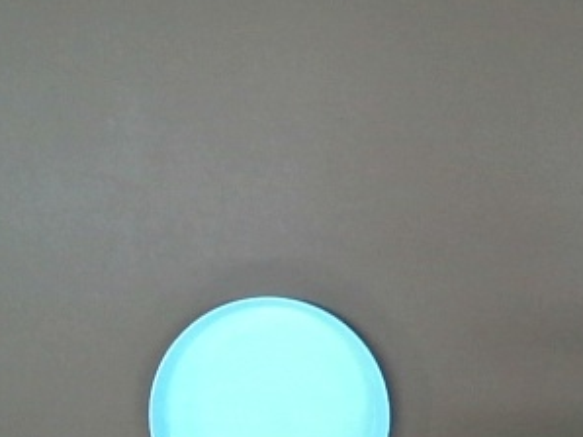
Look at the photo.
**How far does the blue plate at pixel (270, 416) lie from the point of view of this shot in centimetres?**
~59.3 cm

**What distance is the point at (544, 400) from the camera at in centimetres?**
~56.8 cm

**What's the depth to the point at (263, 159) in centimetres?**
~60.6 cm

**Say the depth of the point at (537, 379). (Unit: centimetres)**
~57.0 cm

